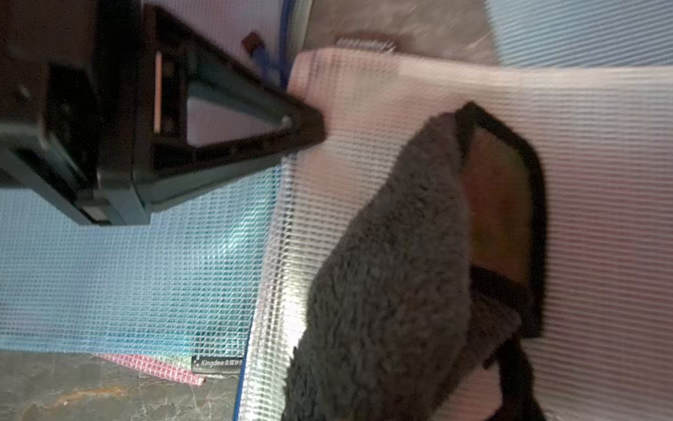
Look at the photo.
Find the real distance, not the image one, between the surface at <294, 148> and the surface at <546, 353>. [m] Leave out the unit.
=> 0.143
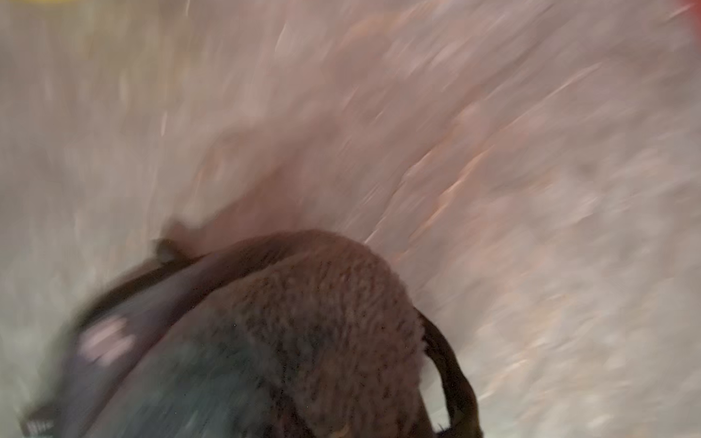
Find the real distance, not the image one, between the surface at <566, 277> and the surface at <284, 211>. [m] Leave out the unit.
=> 0.152
